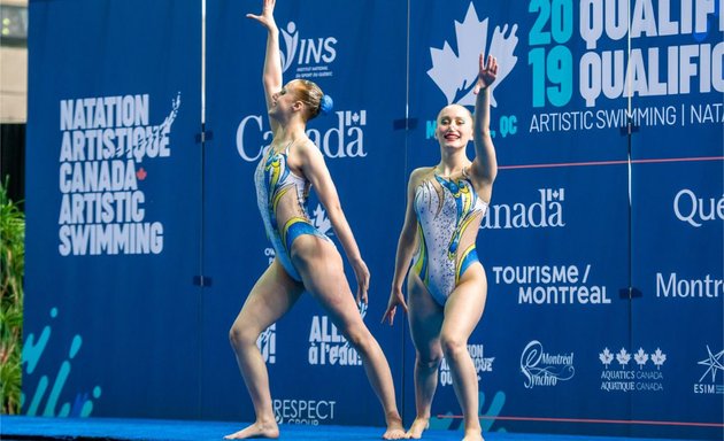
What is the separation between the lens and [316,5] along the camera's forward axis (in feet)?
59.9

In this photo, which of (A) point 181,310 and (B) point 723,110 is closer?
(B) point 723,110

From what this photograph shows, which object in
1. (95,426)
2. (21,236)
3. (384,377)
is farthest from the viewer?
(21,236)

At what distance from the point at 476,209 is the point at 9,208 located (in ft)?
35.3

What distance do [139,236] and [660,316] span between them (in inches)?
184

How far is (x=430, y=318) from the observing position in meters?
14.2

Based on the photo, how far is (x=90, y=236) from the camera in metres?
19.8

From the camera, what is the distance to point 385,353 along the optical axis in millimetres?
17453

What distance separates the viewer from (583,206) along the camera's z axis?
645 inches

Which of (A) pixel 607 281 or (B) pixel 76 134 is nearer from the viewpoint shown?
(A) pixel 607 281

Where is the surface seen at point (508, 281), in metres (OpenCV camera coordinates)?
(0.86, 0.36, 16.81)

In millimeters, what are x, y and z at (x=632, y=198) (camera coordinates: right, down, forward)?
(1520, -126, 16109)

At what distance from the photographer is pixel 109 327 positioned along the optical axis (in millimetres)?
19547

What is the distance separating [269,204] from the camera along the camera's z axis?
1451 cm

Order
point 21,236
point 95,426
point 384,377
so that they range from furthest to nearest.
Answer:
point 21,236, point 95,426, point 384,377

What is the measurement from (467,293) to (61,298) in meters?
6.75

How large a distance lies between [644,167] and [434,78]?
1772mm

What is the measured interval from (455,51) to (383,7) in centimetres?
73

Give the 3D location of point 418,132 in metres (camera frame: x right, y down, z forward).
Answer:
(0.34, -0.53, 17.39)

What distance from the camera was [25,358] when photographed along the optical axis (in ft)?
66.4

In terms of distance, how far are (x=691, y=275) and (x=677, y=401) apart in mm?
705

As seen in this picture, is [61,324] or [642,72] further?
[61,324]

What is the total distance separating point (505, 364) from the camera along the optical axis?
16828 mm
